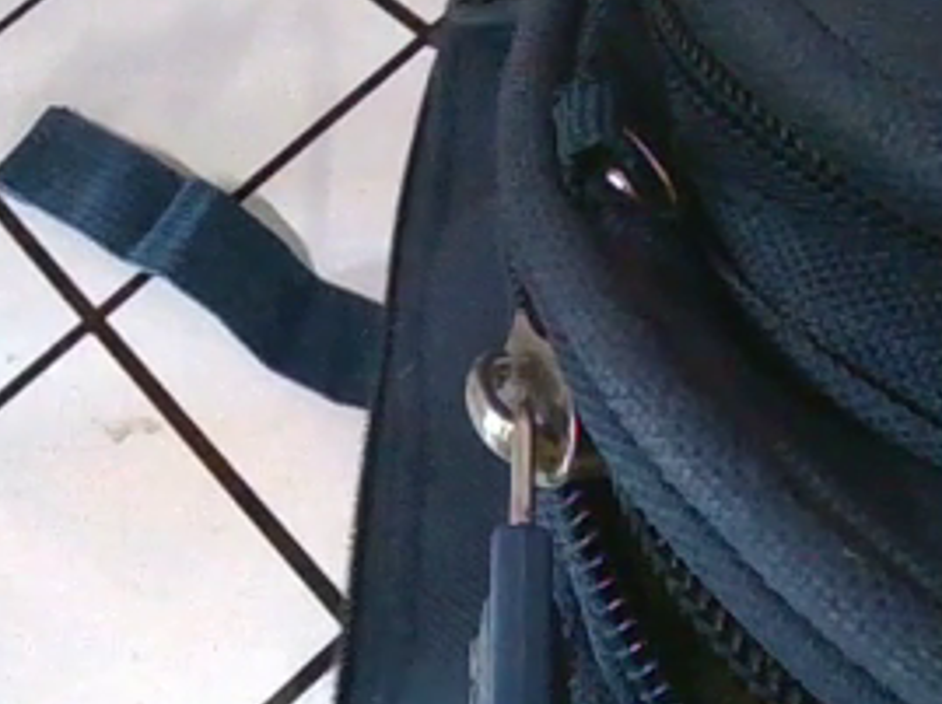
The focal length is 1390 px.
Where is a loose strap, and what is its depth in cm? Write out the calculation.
Position in the image: (204, 243)
Endpoints: (180, 289), (240, 199)
Size in pixels = √((240 - 180)² + (289 - 199)²) = 108 px
Actual size ≈ 2.4 cm
Depth = focal length × actual size / size in pixels = 1390 × 2.4 / 108 = 30.9 cm
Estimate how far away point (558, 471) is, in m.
0.091
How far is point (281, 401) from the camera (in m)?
0.280
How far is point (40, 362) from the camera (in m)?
0.302
